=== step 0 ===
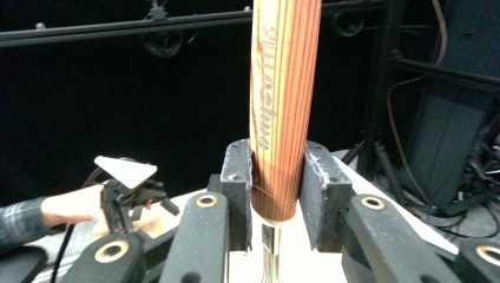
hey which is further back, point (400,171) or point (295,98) Point (400,171).
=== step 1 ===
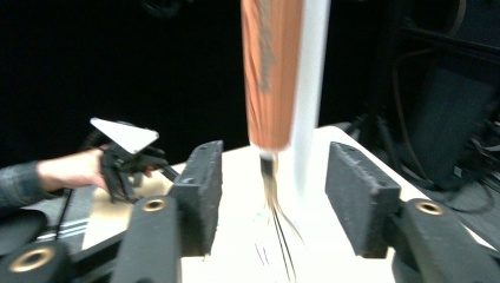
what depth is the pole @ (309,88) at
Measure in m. 0.140 m.
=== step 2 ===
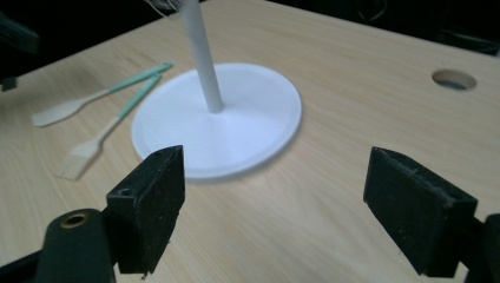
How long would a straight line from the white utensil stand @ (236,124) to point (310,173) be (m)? 0.101 m.
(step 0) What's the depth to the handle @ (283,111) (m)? 0.084 m.
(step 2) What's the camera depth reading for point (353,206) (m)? 0.225 m.
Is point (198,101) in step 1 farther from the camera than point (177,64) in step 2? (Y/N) Y.
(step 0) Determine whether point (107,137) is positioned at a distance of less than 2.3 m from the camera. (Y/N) Y.
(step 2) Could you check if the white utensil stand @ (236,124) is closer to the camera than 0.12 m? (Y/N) N.
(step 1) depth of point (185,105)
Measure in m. 1.136 m.
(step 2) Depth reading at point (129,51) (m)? 0.472 m.
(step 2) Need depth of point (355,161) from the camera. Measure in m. 0.258 m.
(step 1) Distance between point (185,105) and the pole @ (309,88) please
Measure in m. 1.053 m.
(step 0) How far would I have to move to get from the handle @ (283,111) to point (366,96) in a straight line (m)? 1.511 m.
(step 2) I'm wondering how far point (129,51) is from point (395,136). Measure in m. 0.458 m.
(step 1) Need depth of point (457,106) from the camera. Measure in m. 1.119 m.
